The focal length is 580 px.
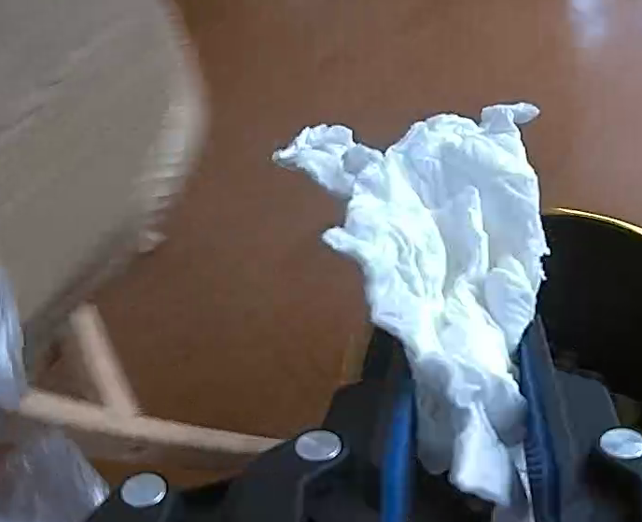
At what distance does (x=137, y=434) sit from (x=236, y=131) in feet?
1.801

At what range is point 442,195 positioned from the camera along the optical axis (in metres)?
0.115

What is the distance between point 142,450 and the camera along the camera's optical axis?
0.466 m

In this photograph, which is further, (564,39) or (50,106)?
(564,39)

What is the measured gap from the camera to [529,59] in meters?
0.750

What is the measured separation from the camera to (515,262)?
0.104 m

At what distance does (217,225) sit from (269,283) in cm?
13.4

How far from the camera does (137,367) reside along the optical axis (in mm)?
732

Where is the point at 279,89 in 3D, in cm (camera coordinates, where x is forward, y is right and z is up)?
(89.2, -7.4, 27.0)

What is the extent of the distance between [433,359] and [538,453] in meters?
0.023

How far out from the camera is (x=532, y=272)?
0.102 meters

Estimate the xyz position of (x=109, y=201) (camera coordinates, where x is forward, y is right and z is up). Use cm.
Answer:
(22.2, -8.8, 2.2)

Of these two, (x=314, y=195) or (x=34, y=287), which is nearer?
(x=34, y=287)

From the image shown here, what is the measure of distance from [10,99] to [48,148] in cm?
8.3

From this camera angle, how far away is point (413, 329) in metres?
0.094

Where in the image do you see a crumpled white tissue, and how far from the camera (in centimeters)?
(454, 242), 10.9 centimeters

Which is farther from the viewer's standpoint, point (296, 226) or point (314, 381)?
point (296, 226)

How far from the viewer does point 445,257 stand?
0.108 m
